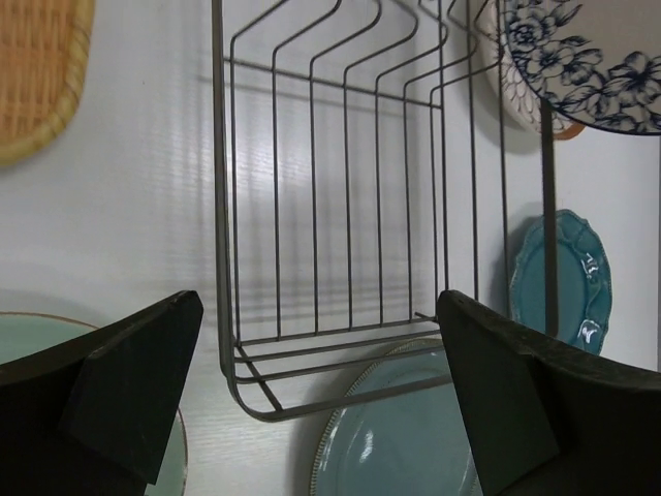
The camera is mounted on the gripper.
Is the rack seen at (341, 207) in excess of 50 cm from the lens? No
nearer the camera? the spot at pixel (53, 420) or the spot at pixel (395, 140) spot at pixel (53, 420)
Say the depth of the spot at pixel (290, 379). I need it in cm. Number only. 31.3
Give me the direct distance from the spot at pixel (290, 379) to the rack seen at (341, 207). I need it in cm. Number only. 14.4
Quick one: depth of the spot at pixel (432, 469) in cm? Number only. 37.2
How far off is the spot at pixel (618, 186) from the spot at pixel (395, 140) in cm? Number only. 40.4
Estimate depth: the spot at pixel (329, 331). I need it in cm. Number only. 32.0
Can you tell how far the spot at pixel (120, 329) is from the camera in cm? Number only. 10.4
